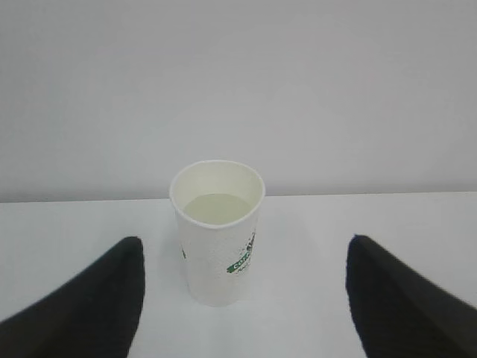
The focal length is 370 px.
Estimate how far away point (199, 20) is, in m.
0.36
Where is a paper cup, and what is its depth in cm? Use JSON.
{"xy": [216, 250], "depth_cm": 28.6}
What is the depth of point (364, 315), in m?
0.10
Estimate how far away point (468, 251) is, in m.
0.41
